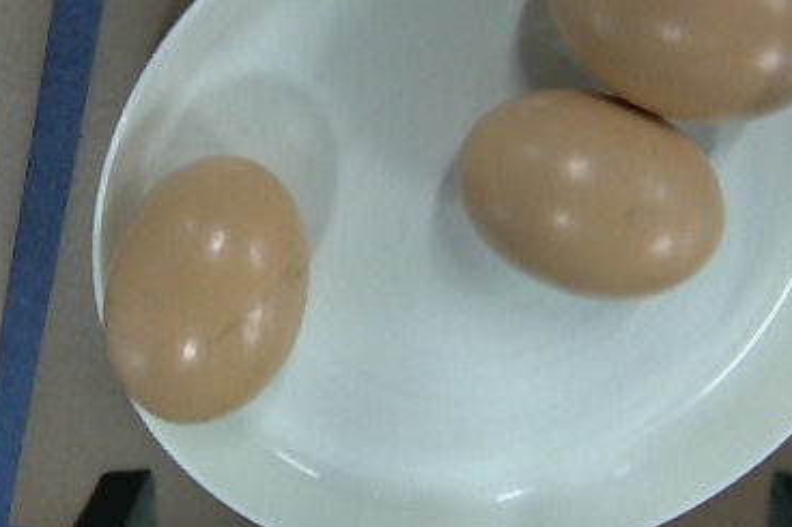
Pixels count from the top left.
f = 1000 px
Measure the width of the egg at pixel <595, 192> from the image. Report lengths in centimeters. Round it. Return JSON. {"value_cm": 4}
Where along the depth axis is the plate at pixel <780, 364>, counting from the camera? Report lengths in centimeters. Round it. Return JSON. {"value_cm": 25}
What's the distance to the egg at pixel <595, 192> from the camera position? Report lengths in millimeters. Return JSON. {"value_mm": 189}
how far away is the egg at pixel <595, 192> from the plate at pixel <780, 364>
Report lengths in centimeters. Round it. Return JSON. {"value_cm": 10}
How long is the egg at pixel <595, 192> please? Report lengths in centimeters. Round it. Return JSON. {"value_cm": 5}
